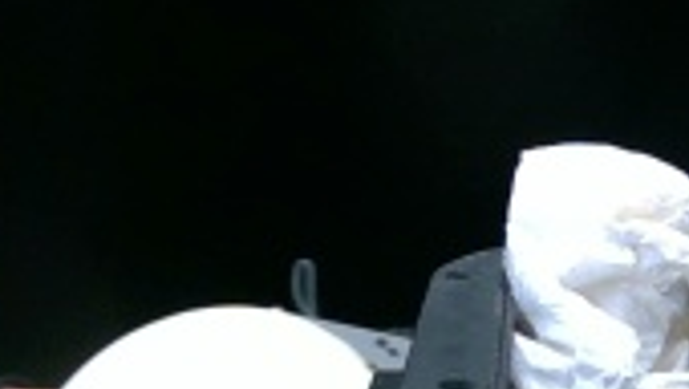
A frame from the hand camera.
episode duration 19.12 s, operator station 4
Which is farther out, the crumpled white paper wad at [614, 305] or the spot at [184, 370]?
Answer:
The spot at [184, 370].
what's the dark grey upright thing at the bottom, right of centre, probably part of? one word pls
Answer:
Gripper
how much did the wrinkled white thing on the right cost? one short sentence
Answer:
Can't tell its price from the photo.
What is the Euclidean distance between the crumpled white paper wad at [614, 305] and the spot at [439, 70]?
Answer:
124.5 cm.
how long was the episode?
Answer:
19.12 s
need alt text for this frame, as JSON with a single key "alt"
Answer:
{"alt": "Crumpled white material at right beside a dark grey part, with a bright white rounded shape at the bottom and a black background"}
